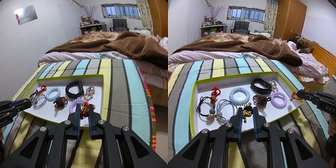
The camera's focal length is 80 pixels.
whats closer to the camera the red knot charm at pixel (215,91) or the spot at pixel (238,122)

the spot at pixel (238,122)

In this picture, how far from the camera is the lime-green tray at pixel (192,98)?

142 millimetres

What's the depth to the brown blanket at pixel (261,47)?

640 millimetres

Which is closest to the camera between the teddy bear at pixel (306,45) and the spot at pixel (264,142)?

the spot at pixel (264,142)

